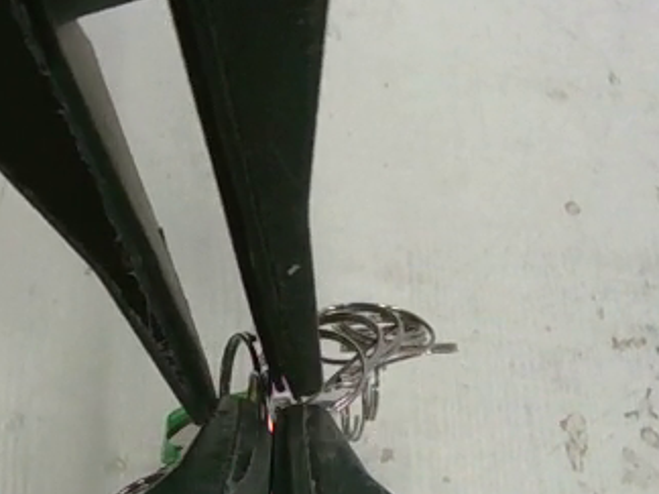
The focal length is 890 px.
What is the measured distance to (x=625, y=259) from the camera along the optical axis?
37.4 cm

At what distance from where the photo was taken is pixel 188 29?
11.0 centimetres

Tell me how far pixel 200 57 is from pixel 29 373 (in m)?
0.211

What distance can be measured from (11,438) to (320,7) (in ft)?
0.718

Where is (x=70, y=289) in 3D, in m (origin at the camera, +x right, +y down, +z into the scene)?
(-0.092, 0.015, 0.310)

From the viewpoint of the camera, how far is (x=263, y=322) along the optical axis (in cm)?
13.9

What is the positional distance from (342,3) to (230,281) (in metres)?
0.148

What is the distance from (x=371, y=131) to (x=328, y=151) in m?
0.022

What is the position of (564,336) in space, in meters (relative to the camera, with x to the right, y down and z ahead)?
(0.092, 0.036, 0.350)

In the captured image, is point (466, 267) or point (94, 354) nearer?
point (94, 354)

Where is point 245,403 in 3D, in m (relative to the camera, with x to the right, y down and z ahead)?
(-0.014, 0.025, 0.141)

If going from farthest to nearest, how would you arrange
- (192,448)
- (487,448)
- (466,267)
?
(466,267) → (487,448) → (192,448)

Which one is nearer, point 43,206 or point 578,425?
point 43,206

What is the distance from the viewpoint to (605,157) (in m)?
0.397

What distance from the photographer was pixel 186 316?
14.0cm

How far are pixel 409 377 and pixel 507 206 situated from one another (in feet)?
0.296

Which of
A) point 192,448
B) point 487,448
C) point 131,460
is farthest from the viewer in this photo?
point 487,448

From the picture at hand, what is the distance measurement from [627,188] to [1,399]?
271 mm

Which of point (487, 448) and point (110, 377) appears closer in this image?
point (110, 377)

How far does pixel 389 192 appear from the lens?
361 mm

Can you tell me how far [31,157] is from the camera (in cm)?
11.3

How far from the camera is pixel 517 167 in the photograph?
0.383 metres

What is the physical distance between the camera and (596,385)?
0.343 meters
